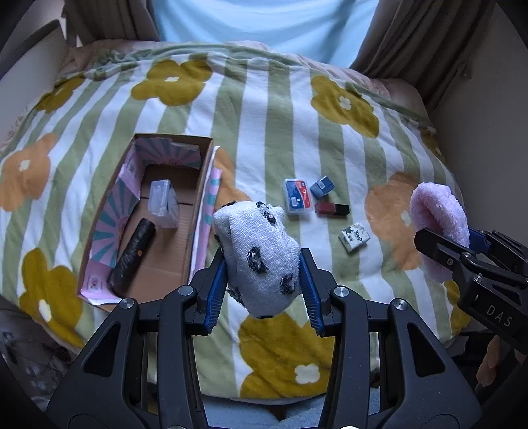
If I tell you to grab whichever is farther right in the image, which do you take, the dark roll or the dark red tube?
The dark red tube.
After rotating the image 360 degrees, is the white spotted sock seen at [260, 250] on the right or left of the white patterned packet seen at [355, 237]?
Left.
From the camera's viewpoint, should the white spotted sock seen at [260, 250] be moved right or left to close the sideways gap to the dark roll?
Left.
